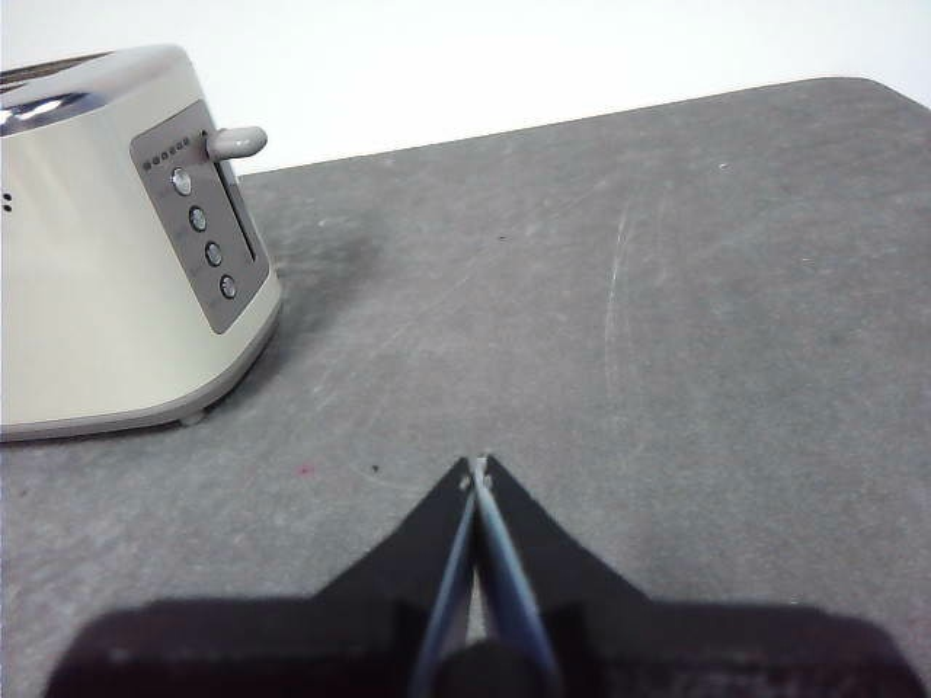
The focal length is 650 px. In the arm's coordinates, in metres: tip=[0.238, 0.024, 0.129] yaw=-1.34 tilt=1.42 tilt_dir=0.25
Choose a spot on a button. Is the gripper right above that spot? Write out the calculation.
Button: at (179, 175)
Going straight down, the gripper lands: below the image
Gap right in the image ≈ -0.152 m
Gap up in the image ≈ 0.244 m
Image right, in the arm's axes = (cos(yaw), sin(yaw)) = (cos(-1.34), sin(-1.34)) = (0.229, -0.973)
Image up, in the arm's axes = (-sin(yaw), cos(yaw)) = (0.973, 0.229)
Move = gap right · image right + gap up · image up = -0.152 · (0.229, -0.973) + 0.244 · (0.973, 0.229) = (0.203, 0.204) m
New position = tip + move = (0.238, 0.024) + (0.203, 0.204) = (0.441, 0.228) m
Length of the move = √(0.203² + 0.204²) = 0.288 m
Lined up (within 0.02 m)? 0.288 ≥ 0.02, so no
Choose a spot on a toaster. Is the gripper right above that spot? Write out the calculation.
Toaster: at (143, 291)
Going straight down, the gripper lands: below the image
Gap right in the image ≈ -0.170 m
Gap up in the image ≈ 0.202 m
Image right, in the arm's axes = (cos(yaw), sin(yaw)) = (cos(-1.34), sin(-1.34)) = (0.229, -0.973)
Image up, in the arm's axes = (-sin(yaw), cos(yaw)) = (0.973, 0.229)
Move = gap right · image right + gap up · image up = -0.170 · (0.229, -0.973) + 0.202 · (0.973, 0.229) = (0.158, 0.212) m
New position = tip + move = (0.238, 0.024) + (0.158, 0.212) = (0.396, 0.236) m
Length of the move = √(0.158² + 0.212²) = 0.264 m
Lined up (within 0.02 m)? 0.264 ≥ 0.02, so no
